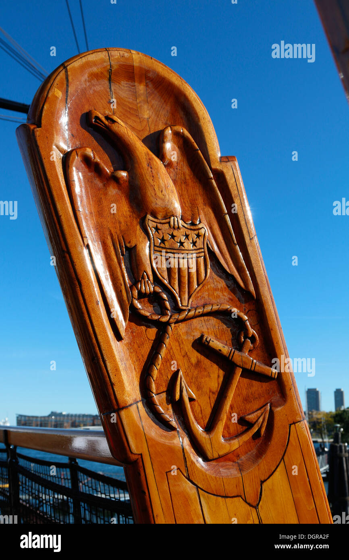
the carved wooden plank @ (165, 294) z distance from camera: 31.9 inches
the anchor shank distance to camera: 31.9 inches
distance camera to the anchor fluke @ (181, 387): 30.6 inches
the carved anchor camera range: 30.8 inches
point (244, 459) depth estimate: 31.8 inches
